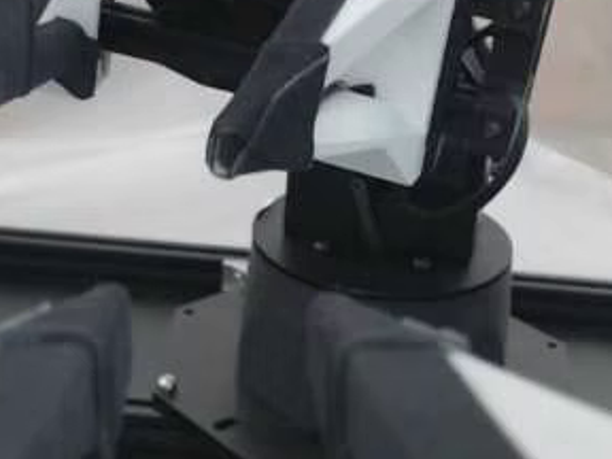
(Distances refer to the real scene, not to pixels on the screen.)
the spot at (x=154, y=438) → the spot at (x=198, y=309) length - 9 cm
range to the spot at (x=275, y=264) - 59 cm
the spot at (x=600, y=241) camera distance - 88 cm
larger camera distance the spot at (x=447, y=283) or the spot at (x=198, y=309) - The spot at (x=198, y=309)
